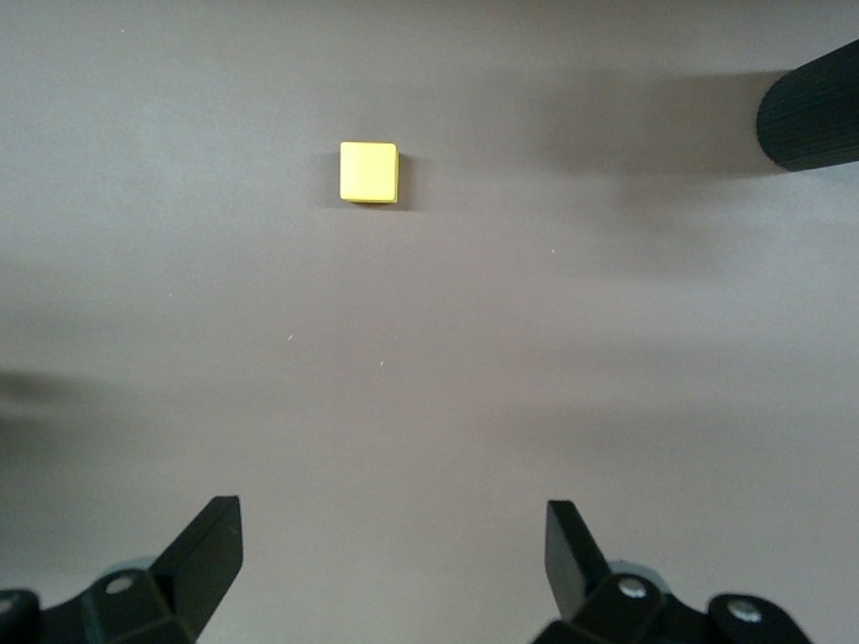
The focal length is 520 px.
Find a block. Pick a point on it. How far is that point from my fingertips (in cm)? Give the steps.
Where the fingertips would meet: at (398, 513), depth ≈ 16.4 cm
Block: at (368, 164), depth ≈ 46.2 cm
Ahead = object depth - fingertip depth = 46.2 - 16.4 = 29.8 cm
Right of the fingertips ≈ -4.7 cm
Down from the fingertips ≈ -20.2 cm
Distance = √(ahead² + right² + down²) = √(29.8² + (-4.7)² + (-20.2)²) = 36.3 cm
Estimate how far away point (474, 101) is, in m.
0.50
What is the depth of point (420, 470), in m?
0.56
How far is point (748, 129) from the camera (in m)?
0.50
